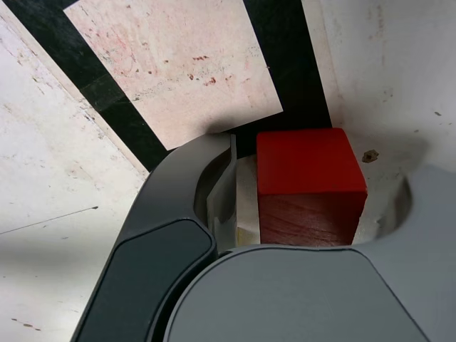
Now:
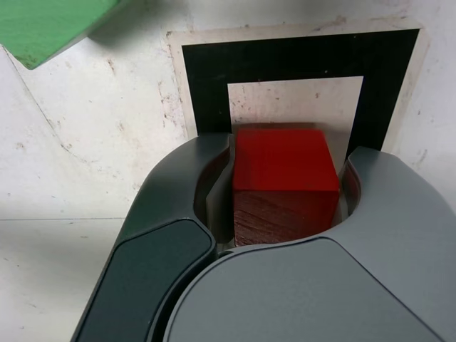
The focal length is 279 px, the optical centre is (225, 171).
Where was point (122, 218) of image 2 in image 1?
[85, 207]
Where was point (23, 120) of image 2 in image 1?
out of view
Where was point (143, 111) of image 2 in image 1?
[17, 77]
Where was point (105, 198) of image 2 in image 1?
[56, 189]
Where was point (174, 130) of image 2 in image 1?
[60, 90]
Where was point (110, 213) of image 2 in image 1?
[71, 204]
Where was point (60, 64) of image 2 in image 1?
out of view
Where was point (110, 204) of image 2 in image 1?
[65, 194]
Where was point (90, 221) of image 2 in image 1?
[61, 217]
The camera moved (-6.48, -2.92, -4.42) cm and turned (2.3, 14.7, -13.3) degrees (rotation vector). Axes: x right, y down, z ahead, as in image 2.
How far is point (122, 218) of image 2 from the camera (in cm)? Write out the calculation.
Match in image 1: (85, 207)
Lens distortion: small
Without the rotation = (85, 207) rotated by (-2.3, -14.7, 13.3) degrees = (-28, 177)
Disparity in x = -28 - 122 = -150 px
Pixels from centre = -28 - 225 = -253 px
Depth = (focal length × move right - pixels from centre × move ahead) / disparity = (279 × (-6.48) - (-253) × (-4.42)) / (-150) = (-1807.92 - 1118.26) / (-150) = -2926.18 / (-150) = 19.5 cm
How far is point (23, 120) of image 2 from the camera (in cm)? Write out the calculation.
Match in image 1: out of view, so can't triangulate
Depth ≈ 14.4 cm
